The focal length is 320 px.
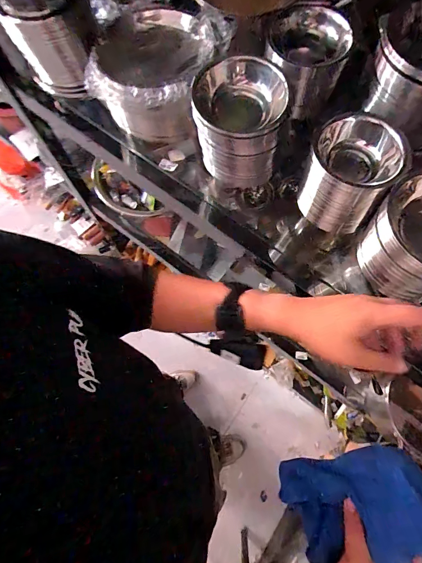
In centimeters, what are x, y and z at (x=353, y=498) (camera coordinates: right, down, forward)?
(16.0, 24.1, 37.7)

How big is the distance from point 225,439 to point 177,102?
48.78 inches

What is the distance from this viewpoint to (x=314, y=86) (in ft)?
1.67

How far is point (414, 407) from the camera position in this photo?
2.650 ft

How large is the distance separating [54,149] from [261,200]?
2.060 feet

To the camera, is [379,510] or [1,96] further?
[1,96]

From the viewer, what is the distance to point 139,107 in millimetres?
469

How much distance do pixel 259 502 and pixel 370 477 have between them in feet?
3.54

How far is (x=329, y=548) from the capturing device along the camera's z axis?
1.224ft

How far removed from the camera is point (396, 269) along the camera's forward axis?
1.370ft

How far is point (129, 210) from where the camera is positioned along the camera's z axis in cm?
93.2

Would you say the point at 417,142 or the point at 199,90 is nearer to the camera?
the point at 199,90

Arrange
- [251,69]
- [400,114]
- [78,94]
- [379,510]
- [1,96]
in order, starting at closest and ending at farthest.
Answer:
[379,510]
[251,69]
[400,114]
[78,94]
[1,96]

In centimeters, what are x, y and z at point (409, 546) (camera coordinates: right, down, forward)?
(20.1, 26.7, 34.4)

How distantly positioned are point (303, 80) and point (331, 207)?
0.725 feet

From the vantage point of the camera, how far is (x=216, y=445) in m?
1.29

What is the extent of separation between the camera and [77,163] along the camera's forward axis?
960mm

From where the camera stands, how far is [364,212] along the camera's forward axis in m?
0.42

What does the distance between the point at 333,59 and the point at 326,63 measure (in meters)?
0.01

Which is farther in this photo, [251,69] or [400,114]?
[400,114]

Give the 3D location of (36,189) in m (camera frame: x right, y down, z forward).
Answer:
(-0.823, -0.439, 1.513)

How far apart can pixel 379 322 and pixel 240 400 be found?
1.28 metres

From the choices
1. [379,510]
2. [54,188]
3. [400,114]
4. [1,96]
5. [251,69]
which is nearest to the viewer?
[379,510]
